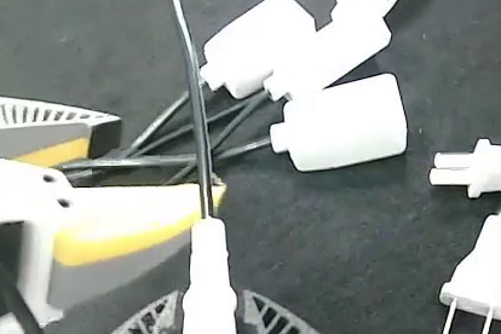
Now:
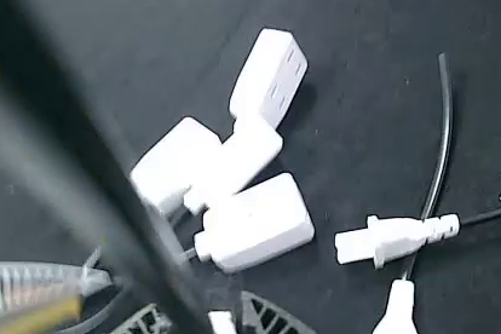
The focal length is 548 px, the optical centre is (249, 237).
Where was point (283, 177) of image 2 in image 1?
[384, 78]
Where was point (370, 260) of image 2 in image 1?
[464, 187]
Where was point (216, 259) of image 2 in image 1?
[291, 157]
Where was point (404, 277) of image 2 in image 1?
out of view
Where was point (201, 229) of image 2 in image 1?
[280, 120]
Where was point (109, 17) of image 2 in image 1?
out of view
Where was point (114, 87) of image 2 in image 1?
out of view
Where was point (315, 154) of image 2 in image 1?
[419, 60]
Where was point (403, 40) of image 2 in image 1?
out of view
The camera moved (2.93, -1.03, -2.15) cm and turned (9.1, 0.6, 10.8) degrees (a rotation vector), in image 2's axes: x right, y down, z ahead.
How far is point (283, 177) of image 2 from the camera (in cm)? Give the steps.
Match in image 1: (384, 78)
Lens distortion: small
Without the rotation = (384, 78) rotated by (-9.1, -0.6, -10.8) degrees = (350, 148)
Shift in x = 350 − 283 = 67 px
Pixels from centre = 350 − 249 = 101 px
Depth = (focal length × move right − pixels from centre × move ahead) ÷ shift = (548 × 2.93 − 101 × (-2.15)) ÷ 67 = (1605.64 − (-217.15)) ÷ 67 = 1822.79 ÷ 67 = 27.2 cm
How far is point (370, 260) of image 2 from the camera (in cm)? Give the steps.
Match in image 1: (464, 187)
Lens distortion: small
Without the rotation = (464, 187) rotated by (-9.1, -0.6, -10.8) degrees = (451, 235)
Shift in x = 451 − 370 = 81 px
Pixels from centre = 451 − 249 = 202 px
Depth = (focal length × move right − pixels from centre × move ahead) ÷ shift = (548 × 2.93 − 202 × (-2.15)) ÷ 81 = (1605.64 − (-434.3)) ÷ 81 = 2039.94 ÷ 81 = 25.2 cm
